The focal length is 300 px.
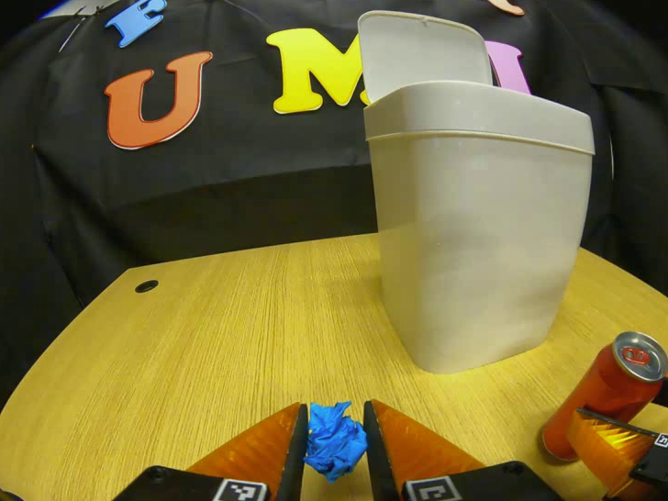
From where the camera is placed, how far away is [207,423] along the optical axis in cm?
19.3

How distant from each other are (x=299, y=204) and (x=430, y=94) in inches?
20.07

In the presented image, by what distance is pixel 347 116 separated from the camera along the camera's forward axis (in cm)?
59.2

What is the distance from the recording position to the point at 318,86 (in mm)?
562

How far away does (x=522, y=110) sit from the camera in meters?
0.14

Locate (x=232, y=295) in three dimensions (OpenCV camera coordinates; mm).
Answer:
(-156, 74, 425)

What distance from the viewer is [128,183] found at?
549 millimetres

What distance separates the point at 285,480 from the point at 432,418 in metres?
0.17

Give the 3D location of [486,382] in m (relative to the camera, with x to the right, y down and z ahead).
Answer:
(0.138, 0.129, 0.211)

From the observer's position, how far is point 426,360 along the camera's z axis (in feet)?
0.77

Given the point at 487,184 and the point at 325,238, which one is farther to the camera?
the point at 325,238

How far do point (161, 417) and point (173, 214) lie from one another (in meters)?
0.53

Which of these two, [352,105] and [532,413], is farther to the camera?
[352,105]

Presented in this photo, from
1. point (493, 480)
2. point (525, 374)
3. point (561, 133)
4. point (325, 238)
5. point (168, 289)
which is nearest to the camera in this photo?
point (493, 480)

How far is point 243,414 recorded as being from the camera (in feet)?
0.67

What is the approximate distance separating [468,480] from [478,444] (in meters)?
0.15

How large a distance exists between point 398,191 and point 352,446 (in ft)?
0.65

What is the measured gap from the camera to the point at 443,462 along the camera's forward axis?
7.0cm

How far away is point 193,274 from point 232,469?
52.1 centimetres

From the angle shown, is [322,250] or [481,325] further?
[322,250]

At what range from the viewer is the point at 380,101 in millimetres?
217

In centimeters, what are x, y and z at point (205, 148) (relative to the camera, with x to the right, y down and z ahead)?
(-27.9, -26.4, 56.7)

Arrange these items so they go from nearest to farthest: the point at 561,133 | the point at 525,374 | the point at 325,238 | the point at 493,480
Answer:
the point at 493,480 < the point at 561,133 < the point at 525,374 < the point at 325,238
